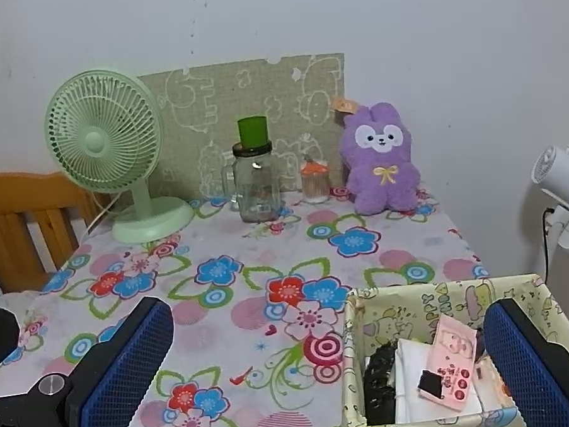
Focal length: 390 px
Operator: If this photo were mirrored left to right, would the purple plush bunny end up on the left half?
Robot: yes
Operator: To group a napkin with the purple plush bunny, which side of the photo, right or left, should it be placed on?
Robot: right
